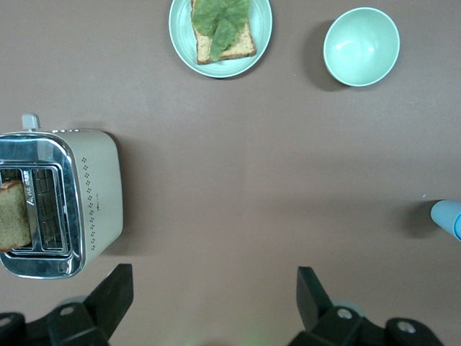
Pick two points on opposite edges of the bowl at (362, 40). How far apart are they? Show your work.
Real span ≈ 13.4 cm
Opposite edges: (323, 46), (399, 46)
Span in the image = 399 - 323 = 76 px
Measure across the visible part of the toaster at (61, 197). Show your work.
Real span ≈ 25.3 cm
Opposite edges: (61, 130), (61, 277)
Span in the image = 277 - 130 = 147 px
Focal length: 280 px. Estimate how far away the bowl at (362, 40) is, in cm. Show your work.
Distance = focal length * real span / span in the image = 280 * 13.4 / 76 = 49.4 cm
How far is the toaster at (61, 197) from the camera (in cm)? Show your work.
Distance = focal length * real span / span in the image = 280 * 25.3 / 147 = 48.2 cm
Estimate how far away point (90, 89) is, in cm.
58.7
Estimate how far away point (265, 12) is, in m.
0.529
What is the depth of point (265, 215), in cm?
62.1
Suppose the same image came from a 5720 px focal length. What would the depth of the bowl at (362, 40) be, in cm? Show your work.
Distance = focal length * real span / span in the image = 5720 * 13.4 / 76 = 1008.5 cm
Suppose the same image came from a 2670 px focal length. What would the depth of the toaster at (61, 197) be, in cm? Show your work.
Distance = focal length * real span / span in the image = 2670 * 25.3 / 147 = 459.5 cm
